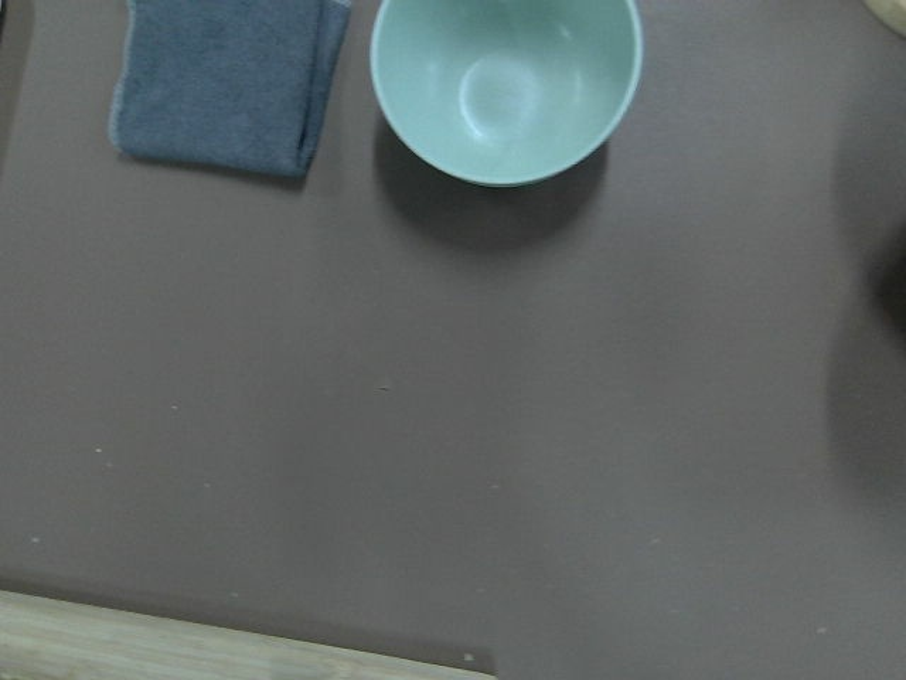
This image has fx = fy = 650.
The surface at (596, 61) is 2.3 centimetres above the table.
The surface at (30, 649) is 1.7 centimetres above the table.
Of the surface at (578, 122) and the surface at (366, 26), the surface at (366, 26) is lower.
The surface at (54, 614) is 1.6 centimetres above the table.
